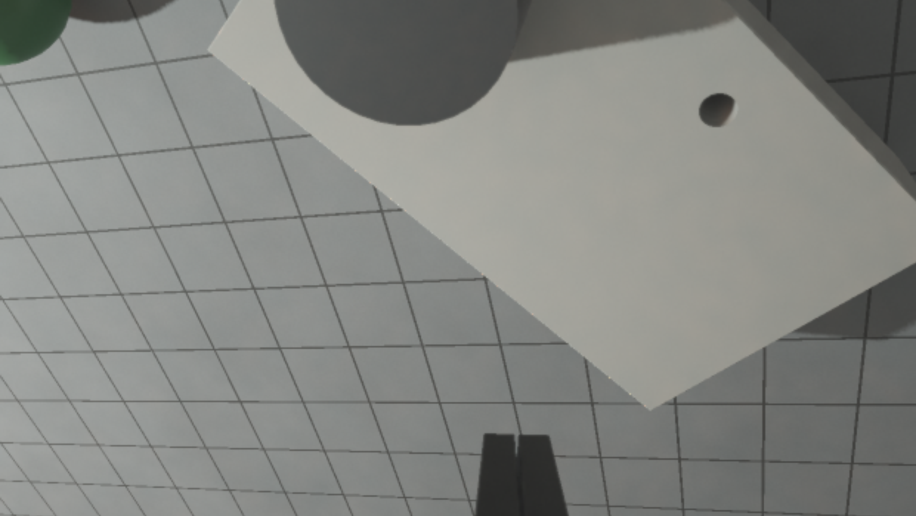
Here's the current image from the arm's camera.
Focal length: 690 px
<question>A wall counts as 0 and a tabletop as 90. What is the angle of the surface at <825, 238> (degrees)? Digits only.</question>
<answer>90</answer>
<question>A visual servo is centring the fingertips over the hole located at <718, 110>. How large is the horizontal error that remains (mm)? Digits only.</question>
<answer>59</answer>
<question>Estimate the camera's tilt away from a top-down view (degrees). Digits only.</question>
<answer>38</answer>
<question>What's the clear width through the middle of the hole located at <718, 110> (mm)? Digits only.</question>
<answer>8</answer>
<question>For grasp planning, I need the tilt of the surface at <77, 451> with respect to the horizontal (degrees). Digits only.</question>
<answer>0</answer>
